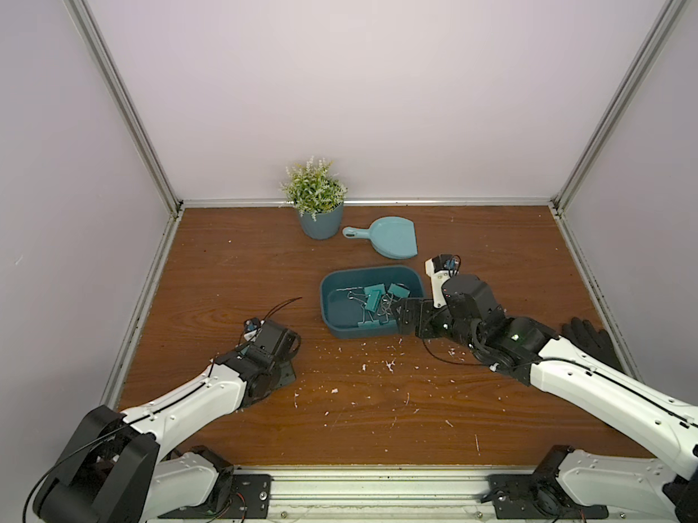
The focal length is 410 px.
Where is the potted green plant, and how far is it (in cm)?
(312, 187), 102.9 cm
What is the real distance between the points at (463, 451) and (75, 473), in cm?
65.8
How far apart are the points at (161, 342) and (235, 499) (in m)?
0.386
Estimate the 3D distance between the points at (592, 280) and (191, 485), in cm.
106.9
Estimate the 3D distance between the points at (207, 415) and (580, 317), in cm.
86.2
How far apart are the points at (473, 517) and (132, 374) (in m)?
0.759
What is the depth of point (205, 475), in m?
0.620
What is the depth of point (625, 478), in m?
0.534
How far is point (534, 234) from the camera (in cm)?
118.3
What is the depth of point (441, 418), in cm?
83.8
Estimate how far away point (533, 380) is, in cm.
54.0
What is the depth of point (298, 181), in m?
1.028
